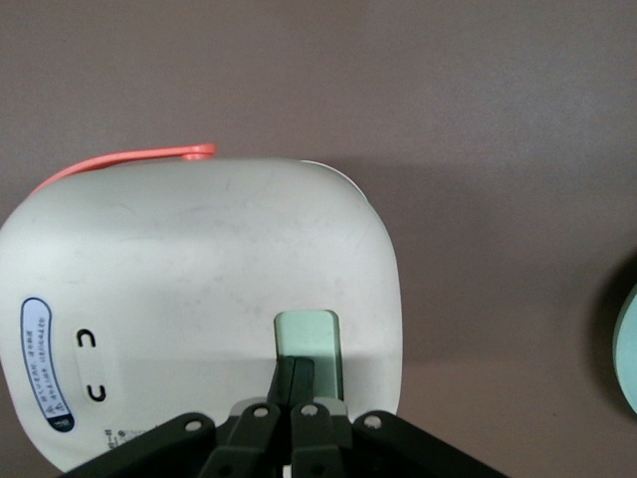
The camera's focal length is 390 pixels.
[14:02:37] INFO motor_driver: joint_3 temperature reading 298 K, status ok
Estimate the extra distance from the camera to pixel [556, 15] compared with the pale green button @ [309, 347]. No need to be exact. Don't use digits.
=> five inches
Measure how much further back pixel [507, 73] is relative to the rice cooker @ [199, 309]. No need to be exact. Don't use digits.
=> six inches
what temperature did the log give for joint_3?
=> the log gave 298 K for joint_3.
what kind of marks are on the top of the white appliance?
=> faint scuffs and smudges
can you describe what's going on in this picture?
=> a black gripper is positioned over a rounded white appliance that has a pale green tab, a coral-colored bar along its edge and a blue label. it sits on a plain brownish-grey surface, and part of a round mint-colored object shows at the right edge.
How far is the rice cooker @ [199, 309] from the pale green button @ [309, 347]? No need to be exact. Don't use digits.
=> two inches
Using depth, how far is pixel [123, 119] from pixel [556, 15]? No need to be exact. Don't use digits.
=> fourteen inches
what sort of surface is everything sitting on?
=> it's a plain, smooth brownish-grey surface.
